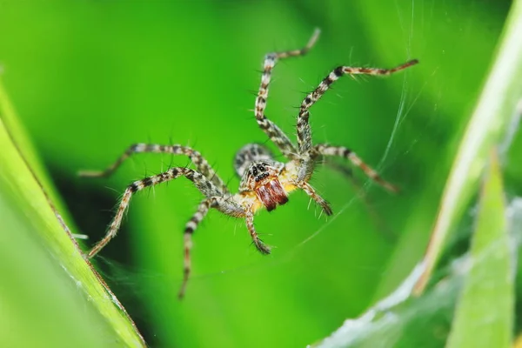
Quick one: depth of the spider?
Options: 6.6cm | 9.3cm
=> 6.6cm
Quick question, how long is the spider?
Options: 1.3cm | 0.3cm | 0.6cm | 2.8cm
=> 2.8cm
